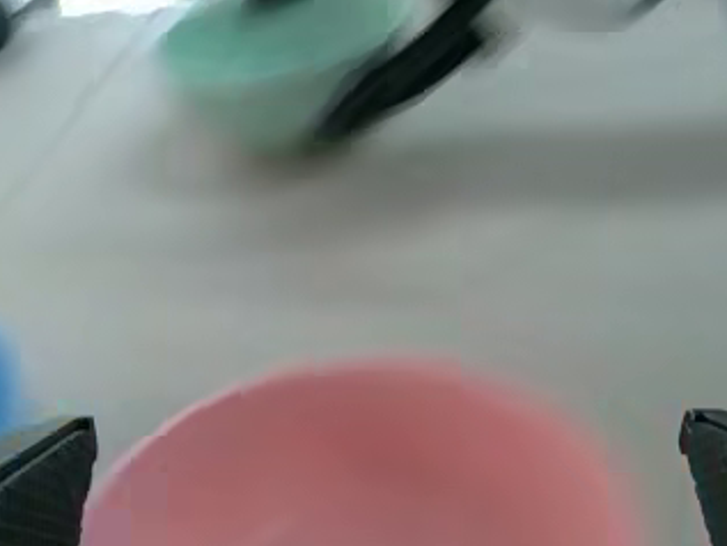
Can you tell me which is farther away, the spot at x=189, y=498 or the spot at x=296, y=104? The farther one is the spot at x=296, y=104.
Which is further off, the spot at x=358, y=462 or the spot at x=24, y=512? The spot at x=358, y=462 is farther.
What's the as-the-crow-flies distance from the spot at x=579, y=446 to the spot at x=189, y=498? Somewhere around 0.110 m.
In this photo, does the spot at x=319, y=521 lie less than 0.1 m from the point the shot was taken from? No.
Tell me if the spot at x=166, y=494 is nearer to the camera than 0.1 m. No.
Range to the spot at x=579, y=446? About 0.207 m.
how far is it the spot at x=319, y=521 to the spot at x=296, y=104 Somewhere around 0.214 m.
